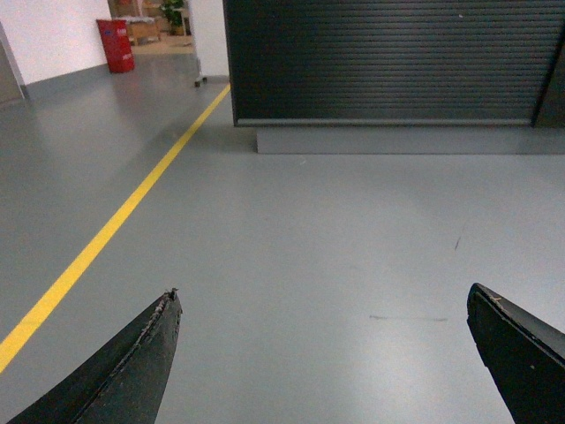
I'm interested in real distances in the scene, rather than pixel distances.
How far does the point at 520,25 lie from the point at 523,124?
412mm

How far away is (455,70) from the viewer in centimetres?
148.2

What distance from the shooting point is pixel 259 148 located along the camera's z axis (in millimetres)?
1750

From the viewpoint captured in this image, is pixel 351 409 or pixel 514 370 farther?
pixel 351 409

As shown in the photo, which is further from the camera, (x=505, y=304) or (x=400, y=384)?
(x=400, y=384)

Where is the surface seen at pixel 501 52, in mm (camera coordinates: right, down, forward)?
(866, -692, 1436)

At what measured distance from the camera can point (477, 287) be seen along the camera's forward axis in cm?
9.5

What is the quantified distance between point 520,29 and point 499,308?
1.746 metres

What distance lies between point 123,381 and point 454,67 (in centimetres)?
171.9

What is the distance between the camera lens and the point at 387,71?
4.905ft

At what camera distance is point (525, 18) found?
53.77 inches

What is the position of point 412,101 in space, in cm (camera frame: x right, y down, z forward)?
(54.1, -53.1, 155.5)

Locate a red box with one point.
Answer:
[117,45]

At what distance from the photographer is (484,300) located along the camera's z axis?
0.299 feet

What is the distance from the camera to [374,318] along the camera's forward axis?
816 millimetres

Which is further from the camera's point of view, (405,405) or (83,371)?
(405,405)

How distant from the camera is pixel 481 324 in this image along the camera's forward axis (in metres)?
0.092

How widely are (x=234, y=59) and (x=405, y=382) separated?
1375mm
